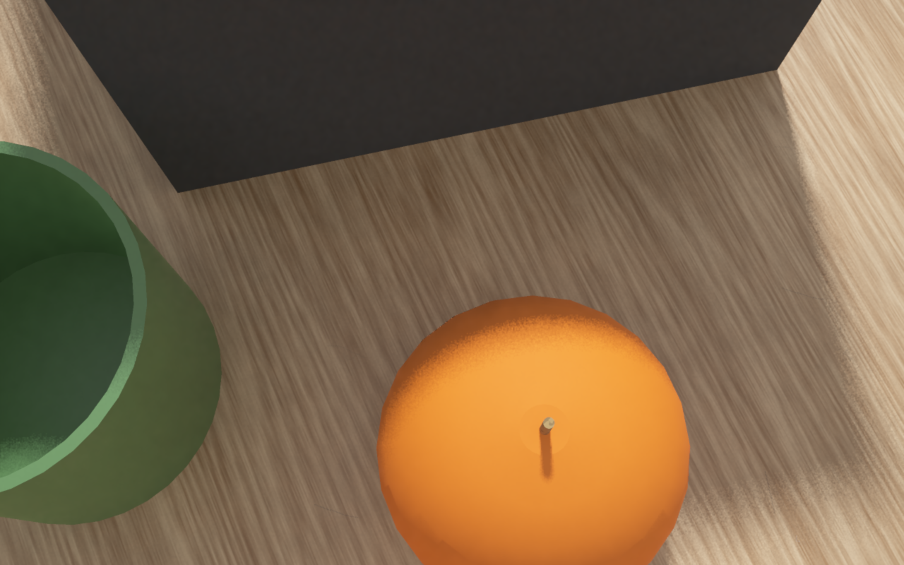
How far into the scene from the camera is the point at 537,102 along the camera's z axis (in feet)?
1.064

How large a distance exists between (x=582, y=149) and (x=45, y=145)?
17.3 centimetres

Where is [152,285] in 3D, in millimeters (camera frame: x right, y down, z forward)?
(-70, 1, 242)

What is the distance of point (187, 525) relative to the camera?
0.984 ft

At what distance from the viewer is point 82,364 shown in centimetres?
30.9

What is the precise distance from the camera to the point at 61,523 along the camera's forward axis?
0.968 feet

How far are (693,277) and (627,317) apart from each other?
0.025 meters

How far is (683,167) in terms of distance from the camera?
0.332 meters

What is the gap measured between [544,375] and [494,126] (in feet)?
0.393

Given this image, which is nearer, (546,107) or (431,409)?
(431,409)

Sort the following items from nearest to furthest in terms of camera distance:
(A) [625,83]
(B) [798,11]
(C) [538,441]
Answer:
(C) [538,441]
(B) [798,11]
(A) [625,83]

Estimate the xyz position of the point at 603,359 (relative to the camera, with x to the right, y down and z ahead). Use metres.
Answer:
(0.036, 0.018, 0.244)

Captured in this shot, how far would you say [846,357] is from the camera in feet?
1.033

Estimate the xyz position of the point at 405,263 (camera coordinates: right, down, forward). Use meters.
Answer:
(-0.014, -0.006, 0.323)

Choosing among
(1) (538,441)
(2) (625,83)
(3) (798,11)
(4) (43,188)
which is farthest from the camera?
(2) (625,83)

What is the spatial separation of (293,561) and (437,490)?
79mm

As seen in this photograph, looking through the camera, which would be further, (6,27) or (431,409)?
(6,27)

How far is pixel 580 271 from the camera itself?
12.68 inches

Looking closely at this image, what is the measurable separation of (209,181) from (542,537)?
16.1 centimetres

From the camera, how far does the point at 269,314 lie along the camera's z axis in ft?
1.043

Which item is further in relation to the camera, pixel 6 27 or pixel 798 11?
pixel 6 27

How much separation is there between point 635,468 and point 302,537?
0.362 ft

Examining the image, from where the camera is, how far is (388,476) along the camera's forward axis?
0.253 meters
